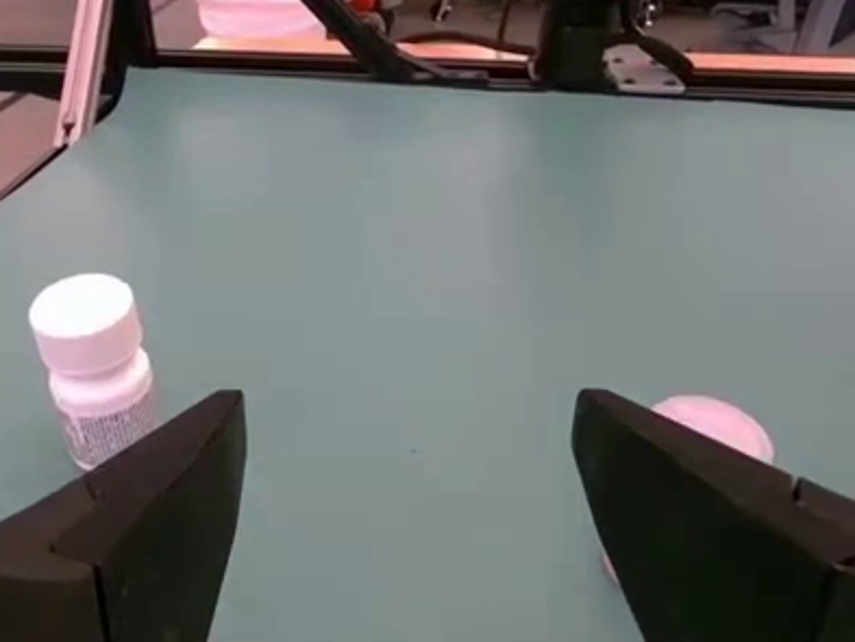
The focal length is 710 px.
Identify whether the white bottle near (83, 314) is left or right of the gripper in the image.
Left.
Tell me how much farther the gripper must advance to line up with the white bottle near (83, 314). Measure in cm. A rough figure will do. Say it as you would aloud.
Eleven centimetres.
